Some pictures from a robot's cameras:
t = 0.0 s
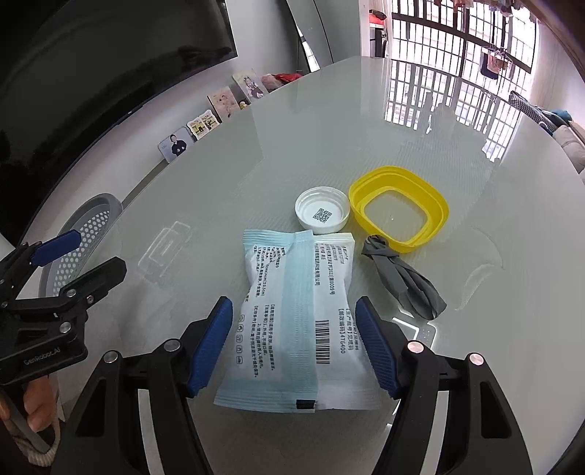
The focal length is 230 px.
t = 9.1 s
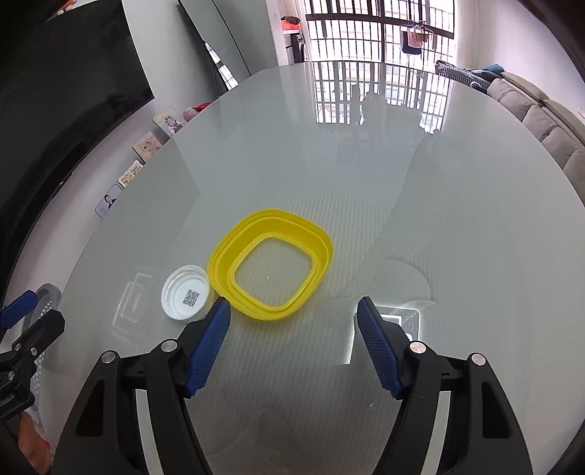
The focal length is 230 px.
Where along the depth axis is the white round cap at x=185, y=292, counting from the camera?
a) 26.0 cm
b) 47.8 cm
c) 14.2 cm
c
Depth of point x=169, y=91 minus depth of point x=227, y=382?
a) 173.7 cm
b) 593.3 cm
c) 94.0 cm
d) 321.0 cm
c
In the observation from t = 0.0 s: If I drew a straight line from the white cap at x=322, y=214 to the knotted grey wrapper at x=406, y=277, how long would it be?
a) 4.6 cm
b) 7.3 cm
b
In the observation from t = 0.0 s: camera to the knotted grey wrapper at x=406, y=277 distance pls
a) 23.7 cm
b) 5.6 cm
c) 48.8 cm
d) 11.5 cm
d
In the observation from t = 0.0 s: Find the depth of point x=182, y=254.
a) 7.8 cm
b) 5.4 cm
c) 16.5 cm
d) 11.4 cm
c
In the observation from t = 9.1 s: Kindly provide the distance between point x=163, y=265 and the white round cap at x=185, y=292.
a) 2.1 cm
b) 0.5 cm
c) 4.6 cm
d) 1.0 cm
c
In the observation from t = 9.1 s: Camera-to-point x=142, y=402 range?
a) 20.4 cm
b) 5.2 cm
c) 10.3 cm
c
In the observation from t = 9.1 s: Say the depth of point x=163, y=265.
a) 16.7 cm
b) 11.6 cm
a
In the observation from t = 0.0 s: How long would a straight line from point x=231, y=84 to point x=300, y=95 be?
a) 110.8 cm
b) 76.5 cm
a
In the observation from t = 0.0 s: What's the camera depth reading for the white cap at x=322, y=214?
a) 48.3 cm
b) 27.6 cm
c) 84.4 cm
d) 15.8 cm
d
